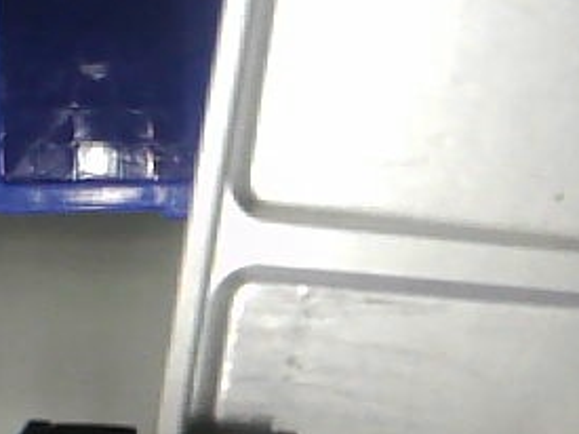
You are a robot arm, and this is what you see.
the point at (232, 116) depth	13.8 cm
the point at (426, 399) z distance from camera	15.7 cm
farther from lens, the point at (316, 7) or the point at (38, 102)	the point at (38, 102)
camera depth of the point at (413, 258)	15.3 cm
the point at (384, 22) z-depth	14.8 cm
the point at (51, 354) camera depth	93.8 cm
